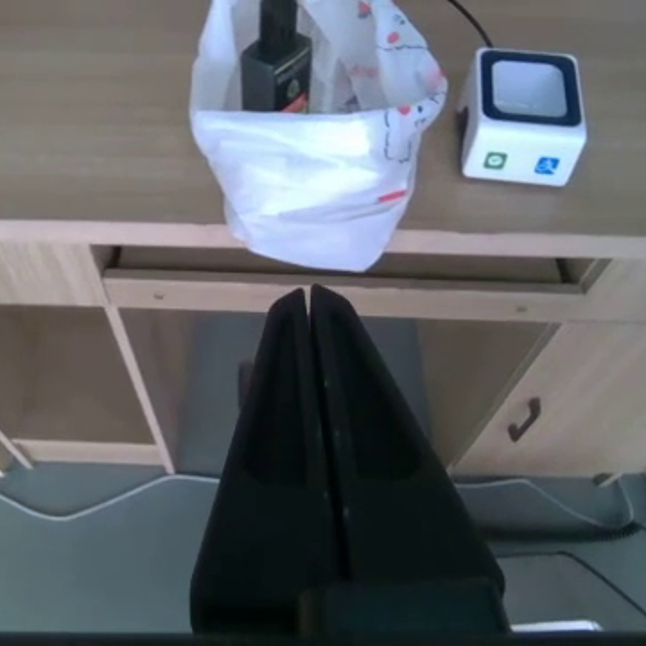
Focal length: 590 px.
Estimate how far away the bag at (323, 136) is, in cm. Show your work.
True size: about 18.6 cm
Opposite edges: (194, 136), (420, 136)
Size in pixels = 420 - 194 = 226 px
Depth = focal length * true size / size in pixels = 590 * 18.6 / 226 = 48.6 cm
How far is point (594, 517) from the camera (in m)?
1.09
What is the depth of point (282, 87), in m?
0.51
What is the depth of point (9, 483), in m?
1.13
